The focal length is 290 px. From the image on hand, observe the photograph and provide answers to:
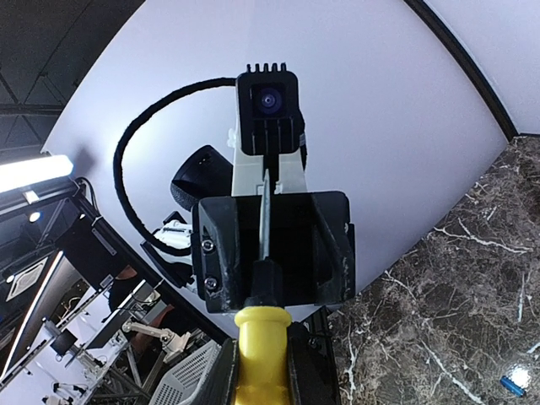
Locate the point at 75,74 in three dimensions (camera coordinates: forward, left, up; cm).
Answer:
(253.0, 206.7, 142.3)

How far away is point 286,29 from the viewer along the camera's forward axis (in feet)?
1.94

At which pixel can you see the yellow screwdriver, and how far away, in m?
[261,346], 0.079 m

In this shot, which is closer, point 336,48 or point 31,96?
point 336,48

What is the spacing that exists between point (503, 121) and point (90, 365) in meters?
3.71

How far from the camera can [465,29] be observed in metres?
0.48

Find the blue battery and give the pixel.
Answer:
(512, 385)

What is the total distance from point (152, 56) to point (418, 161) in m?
0.70

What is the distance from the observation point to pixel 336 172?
2.149 feet

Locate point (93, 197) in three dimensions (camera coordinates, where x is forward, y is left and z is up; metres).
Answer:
(0.709, 0.468, 0.015)

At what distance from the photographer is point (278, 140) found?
165 millimetres

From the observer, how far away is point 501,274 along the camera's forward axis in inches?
14.01

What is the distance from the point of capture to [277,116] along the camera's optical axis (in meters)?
0.16

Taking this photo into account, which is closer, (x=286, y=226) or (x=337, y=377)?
(x=286, y=226)

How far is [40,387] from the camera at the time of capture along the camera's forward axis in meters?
2.17

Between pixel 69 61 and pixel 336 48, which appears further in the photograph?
pixel 69 61

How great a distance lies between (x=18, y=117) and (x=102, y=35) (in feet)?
4.09

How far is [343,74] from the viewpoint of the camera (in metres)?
0.61

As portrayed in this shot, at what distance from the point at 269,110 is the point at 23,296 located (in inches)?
235.22
